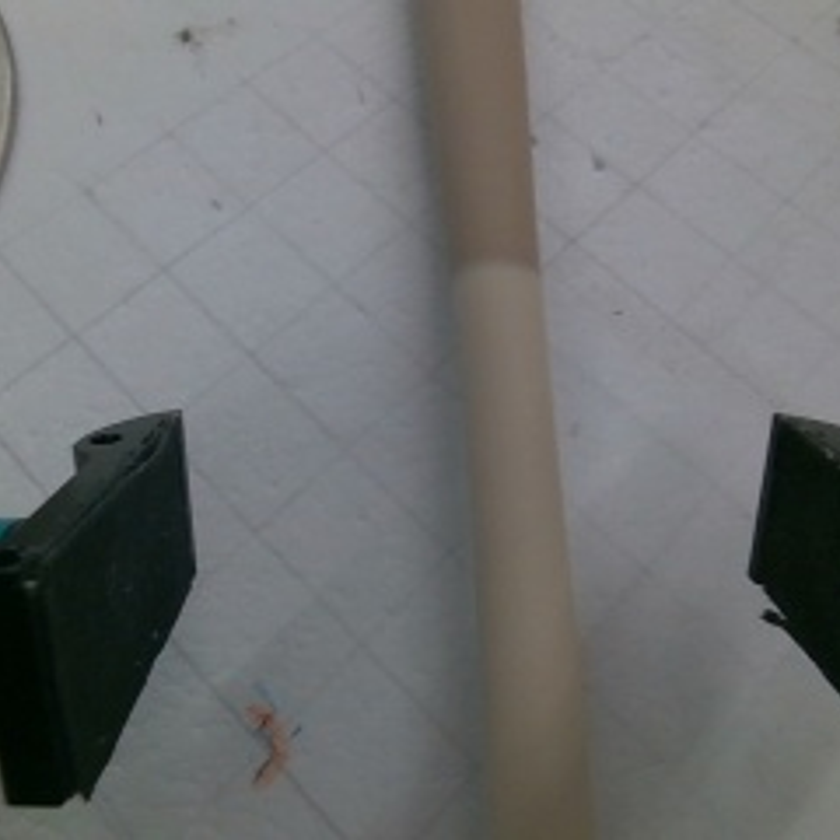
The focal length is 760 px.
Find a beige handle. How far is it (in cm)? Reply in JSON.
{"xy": [540, 754], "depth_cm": 10.6}
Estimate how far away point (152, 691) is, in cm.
10.9
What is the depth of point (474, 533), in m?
0.12
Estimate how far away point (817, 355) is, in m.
0.14
